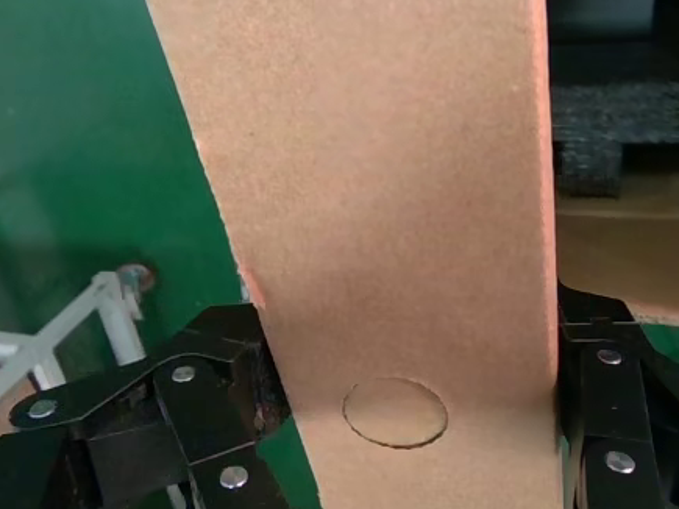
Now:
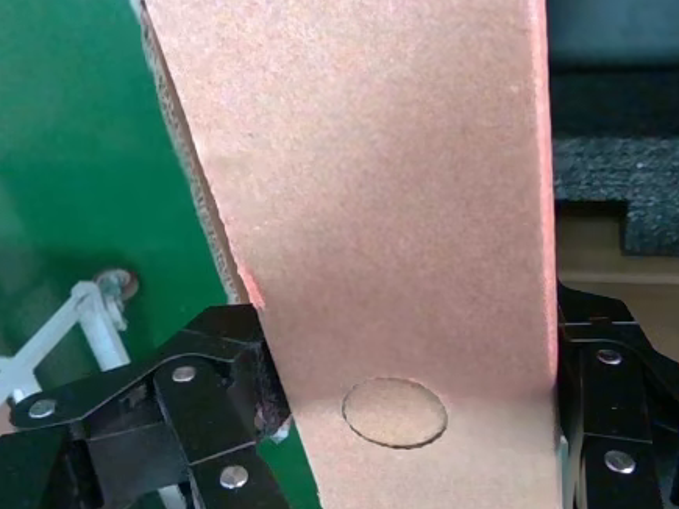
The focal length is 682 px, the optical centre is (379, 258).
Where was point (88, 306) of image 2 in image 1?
[107, 294]
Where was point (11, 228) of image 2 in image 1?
[39, 224]
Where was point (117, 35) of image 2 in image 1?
[146, 40]
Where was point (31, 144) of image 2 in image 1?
[63, 142]
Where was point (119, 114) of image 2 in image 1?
[144, 115]
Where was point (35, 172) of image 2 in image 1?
[64, 168]
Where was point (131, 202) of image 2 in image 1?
[152, 198]
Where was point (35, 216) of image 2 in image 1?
[62, 211]
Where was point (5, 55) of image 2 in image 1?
[44, 58]
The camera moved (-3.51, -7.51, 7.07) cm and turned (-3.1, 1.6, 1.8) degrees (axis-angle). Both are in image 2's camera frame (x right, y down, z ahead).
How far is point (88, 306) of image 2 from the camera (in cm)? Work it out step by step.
Same point in image 1: (107, 294)
Lens distortion: small
With the camera's turn undone = (107, 294) rotated by (3.1, -1.6, -1.8) degrees = (86, 266)
Disparity in y = 266 - 306 = -40 px
Pixels from centre = 266 - 258 = 8 px
Depth = (focal length · move down - pixels from centre · move ahead) / disparity = (682 · (-7.51) - 8 · 7.07) / (-40) = (-5121.82 - 56.56) / (-40) = -5178.38 / (-40) = 129.5 cm
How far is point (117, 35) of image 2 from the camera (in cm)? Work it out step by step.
Same point in image 1: (146, 40)
Lens distortion: small
With the camera's turn undone = (146, 40) rotated by (3.1, -1.6, -1.8) degrees = (112, 4)
Disparity in y = 4 - 35 = -31 px
Pixels from centre = 4 - 258 = -254 px
Depth = (focal length · move down - pixels from centre · move ahead) / disparity = (682 · (-7.51) - (-254) · 7.07) / (-31) = (-5121.82 - (-1795.78)) / (-31) = -3326.04 / (-31) = 107.3 cm
